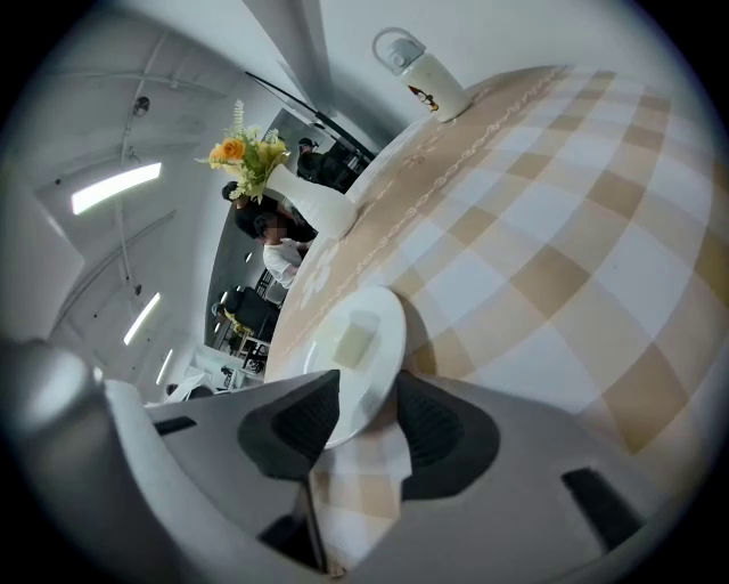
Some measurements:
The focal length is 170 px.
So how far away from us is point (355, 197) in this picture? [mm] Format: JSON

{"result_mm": 503}

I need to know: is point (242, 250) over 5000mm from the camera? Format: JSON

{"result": false}

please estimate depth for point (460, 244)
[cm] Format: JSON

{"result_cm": 11.7}

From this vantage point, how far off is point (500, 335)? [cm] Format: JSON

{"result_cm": 7.1}

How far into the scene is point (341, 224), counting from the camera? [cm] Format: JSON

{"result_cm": 35.5}

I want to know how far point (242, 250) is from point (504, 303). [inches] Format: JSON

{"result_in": 188.7}

